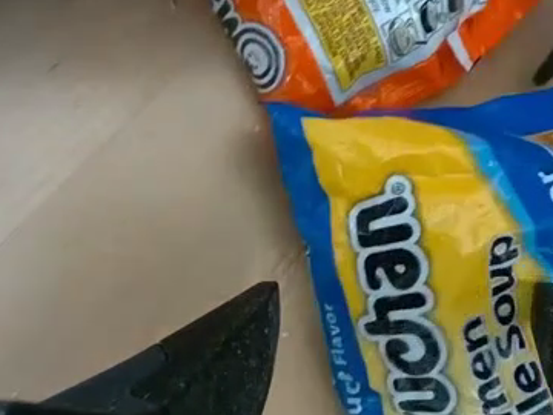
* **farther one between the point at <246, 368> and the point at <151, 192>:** the point at <151, 192>
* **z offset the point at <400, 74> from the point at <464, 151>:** 0.023 m
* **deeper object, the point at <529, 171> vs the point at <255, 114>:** the point at <255, 114>
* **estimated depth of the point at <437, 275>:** 0.098 m
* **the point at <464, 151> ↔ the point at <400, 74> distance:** 0.033 m
